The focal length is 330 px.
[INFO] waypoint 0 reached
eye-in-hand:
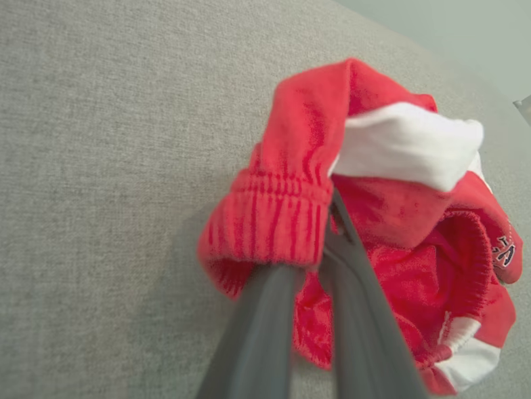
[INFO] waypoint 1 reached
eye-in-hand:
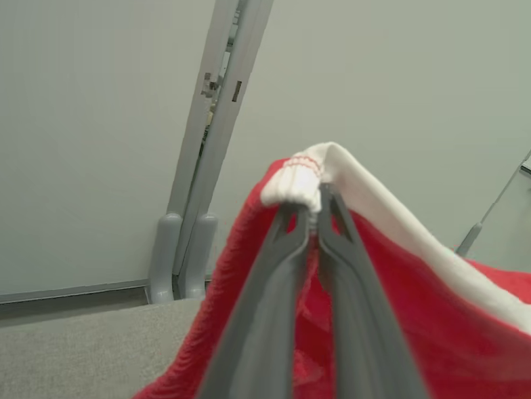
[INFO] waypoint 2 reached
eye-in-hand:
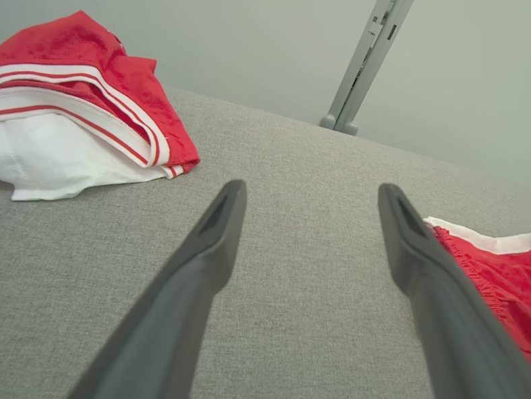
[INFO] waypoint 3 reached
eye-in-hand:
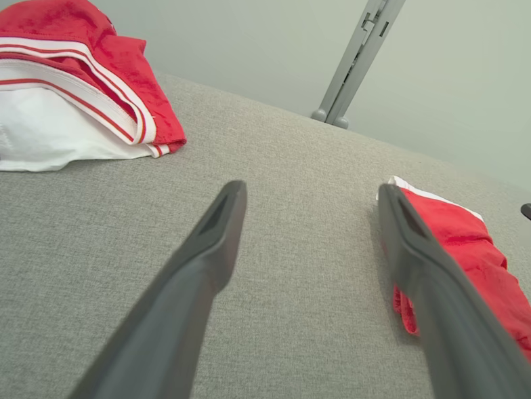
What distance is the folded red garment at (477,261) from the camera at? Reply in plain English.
Approximately 12.1 inches.

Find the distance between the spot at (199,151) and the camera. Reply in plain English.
Looks like 13.5 inches.

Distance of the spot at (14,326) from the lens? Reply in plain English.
About 7.9 inches.

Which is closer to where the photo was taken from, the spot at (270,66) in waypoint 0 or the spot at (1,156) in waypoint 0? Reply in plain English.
The spot at (1,156) in waypoint 0 is the nearer one.

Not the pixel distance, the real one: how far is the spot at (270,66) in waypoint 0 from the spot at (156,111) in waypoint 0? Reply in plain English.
3.7 inches or so.

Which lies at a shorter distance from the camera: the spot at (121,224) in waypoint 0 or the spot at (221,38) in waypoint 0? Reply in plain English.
The spot at (121,224) in waypoint 0 is closest.

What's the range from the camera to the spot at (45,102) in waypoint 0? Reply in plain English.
The depth is 5.7 inches.

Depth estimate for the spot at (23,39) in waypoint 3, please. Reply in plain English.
Its depth is about 10.8 inches.

